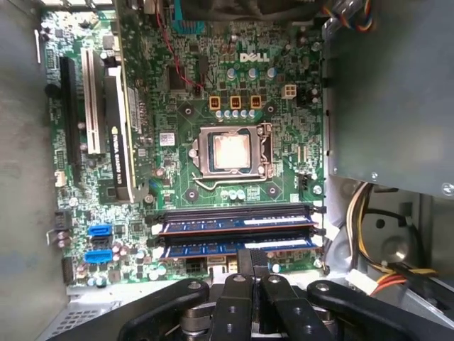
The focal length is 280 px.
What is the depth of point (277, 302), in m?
0.10
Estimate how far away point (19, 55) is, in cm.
21.0
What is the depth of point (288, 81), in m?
0.26
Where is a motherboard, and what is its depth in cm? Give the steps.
Pixel: (186, 123)
Edges: (53, 146), (322, 135)
Apparent size = √((322 - 53)² + (146 - 135)²) = 269 px
Real size ≈ 24.3 cm
Depth = focal length · real size / apparent size = 280 · 24.3 / 269 = 25.3 cm
